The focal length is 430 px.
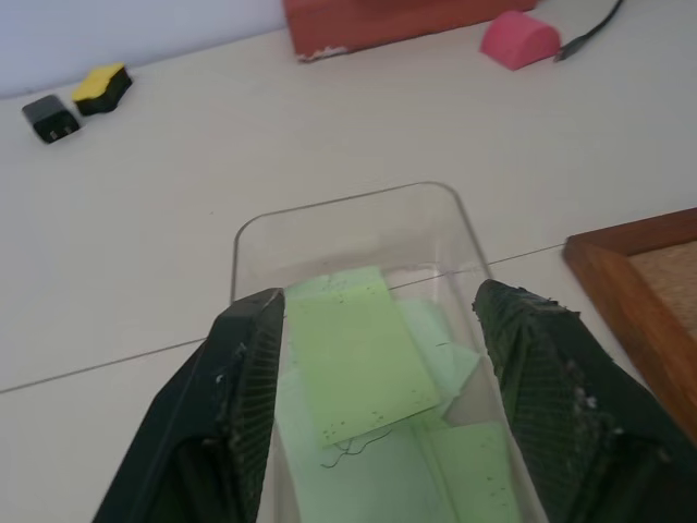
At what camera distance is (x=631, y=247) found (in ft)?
0.689

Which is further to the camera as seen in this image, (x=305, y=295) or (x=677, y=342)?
(x=305, y=295)

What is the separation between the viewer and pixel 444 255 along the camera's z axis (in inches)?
9.54

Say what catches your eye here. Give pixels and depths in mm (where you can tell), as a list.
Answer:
- clear box (256, 233)
- green note (355, 353): 204 mm

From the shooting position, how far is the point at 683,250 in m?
0.207

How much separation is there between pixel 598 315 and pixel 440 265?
0.082 m

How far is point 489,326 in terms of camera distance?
0.097 meters

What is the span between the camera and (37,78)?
19.11 inches

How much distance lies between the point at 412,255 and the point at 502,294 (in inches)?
6.14

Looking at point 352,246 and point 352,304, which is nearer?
point 352,304

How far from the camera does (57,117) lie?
407mm

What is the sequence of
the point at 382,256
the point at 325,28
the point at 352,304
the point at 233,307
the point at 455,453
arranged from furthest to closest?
the point at 325,28 → the point at 382,256 → the point at 352,304 → the point at 455,453 → the point at 233,307

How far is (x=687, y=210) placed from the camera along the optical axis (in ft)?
0.719

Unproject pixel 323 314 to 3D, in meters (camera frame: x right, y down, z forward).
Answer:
(-0.014, 0.026, 0.223)

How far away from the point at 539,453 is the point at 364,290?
0.525 feet

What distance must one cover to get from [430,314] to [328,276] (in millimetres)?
62

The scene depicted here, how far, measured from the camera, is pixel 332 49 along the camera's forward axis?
417mm

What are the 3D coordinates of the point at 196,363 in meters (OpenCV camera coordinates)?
(-0.025, 0.016, 0.068)
